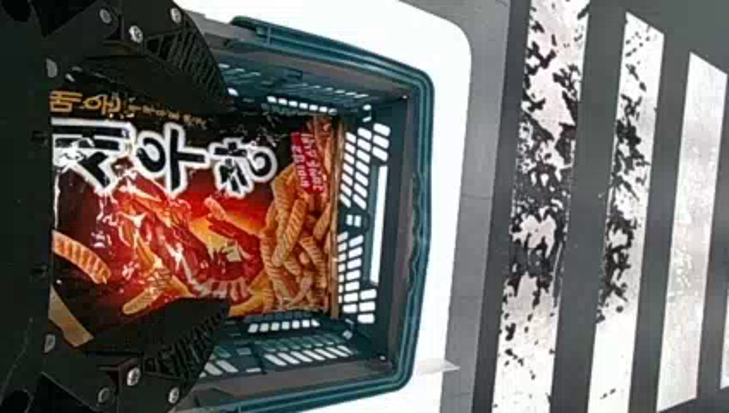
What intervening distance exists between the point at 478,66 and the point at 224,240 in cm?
143.7

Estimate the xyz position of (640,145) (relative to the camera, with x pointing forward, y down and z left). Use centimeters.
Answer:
(206.9, -33.3, -154.4)

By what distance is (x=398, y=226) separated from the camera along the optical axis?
0.249 m

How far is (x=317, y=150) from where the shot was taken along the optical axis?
0.972 ft

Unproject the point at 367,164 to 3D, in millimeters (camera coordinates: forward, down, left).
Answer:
(296, -32, -2)

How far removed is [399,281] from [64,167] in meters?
0.206

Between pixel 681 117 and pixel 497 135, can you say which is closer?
pixel 497 135

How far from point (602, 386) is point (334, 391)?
2.385m

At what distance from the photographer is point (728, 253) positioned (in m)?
2.701

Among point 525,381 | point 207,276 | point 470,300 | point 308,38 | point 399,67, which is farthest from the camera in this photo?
point 525,381

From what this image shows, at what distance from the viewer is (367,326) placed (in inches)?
11.23

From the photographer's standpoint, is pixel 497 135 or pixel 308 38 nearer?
pixel 308 38

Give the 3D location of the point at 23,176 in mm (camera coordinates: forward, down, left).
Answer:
(125, -10, 116)

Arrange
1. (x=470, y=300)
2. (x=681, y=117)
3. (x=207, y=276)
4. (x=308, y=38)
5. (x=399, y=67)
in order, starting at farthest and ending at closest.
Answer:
(x=681, y=117) > (x=470, y=300) > (x=207, y=276) > (x=399, y=67) > (x=308, y=38)

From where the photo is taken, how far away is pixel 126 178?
224 millimetres

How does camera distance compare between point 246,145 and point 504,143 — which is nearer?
point 246,145

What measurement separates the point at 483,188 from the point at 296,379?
141.2 cm

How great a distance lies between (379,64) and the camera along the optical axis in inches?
8.64

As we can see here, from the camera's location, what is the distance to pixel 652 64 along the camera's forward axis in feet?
6.864

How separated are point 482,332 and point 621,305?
107.7 cm

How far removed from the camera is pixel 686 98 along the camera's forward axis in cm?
230.3

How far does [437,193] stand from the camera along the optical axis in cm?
44.8

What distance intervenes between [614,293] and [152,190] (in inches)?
93.59
